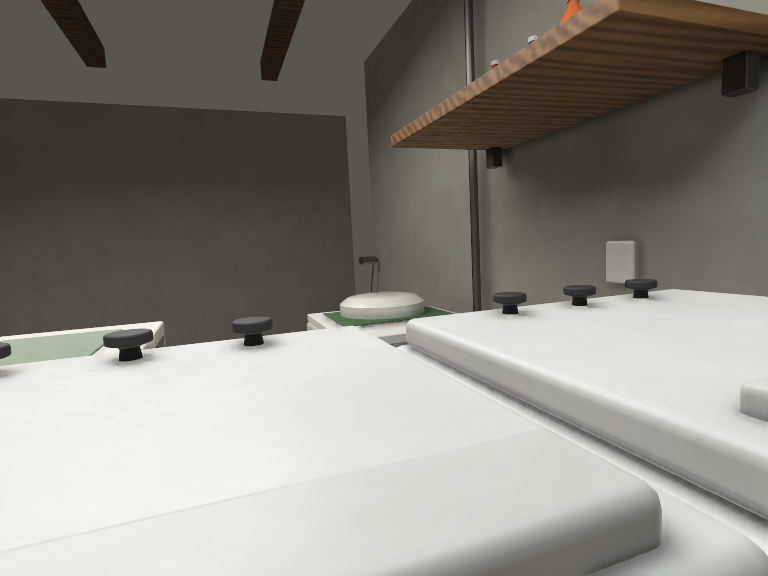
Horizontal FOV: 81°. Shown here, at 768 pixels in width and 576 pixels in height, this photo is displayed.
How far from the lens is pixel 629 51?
104.7cm

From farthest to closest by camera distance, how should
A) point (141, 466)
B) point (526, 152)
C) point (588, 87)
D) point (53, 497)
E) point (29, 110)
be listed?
point (29, 110)
point (526, 152)
point (588, 87)
point (141, 466)
point (53, 497)

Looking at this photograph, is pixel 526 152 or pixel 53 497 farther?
pixel 526 152

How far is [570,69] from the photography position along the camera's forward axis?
1143mm

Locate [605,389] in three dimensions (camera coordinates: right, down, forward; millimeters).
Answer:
(190, 87, 385)

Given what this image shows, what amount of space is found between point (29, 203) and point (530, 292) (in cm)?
489.4

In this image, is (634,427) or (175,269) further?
(175,269)

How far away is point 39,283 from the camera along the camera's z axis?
4514 mm

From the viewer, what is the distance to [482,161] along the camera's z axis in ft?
7.602

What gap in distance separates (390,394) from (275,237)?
5107mm

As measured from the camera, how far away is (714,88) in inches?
48.73

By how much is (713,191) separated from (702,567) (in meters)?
1.403

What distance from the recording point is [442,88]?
264.3 centimetres

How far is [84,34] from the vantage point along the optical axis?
2711 millimetres

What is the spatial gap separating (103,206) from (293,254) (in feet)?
6.619

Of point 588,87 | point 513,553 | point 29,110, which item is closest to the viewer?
point 513,553

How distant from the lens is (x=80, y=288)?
464.0 centimetres

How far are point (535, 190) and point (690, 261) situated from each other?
75.2 centimetres

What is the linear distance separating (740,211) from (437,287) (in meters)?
1.828

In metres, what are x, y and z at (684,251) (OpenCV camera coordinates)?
(0.910, -0.110, 1.354)

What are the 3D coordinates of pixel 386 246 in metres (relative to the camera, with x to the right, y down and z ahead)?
(0.021, -0.346, 3.727)

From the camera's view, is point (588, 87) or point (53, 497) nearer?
point (53, 497)

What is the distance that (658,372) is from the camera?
417 millimetres
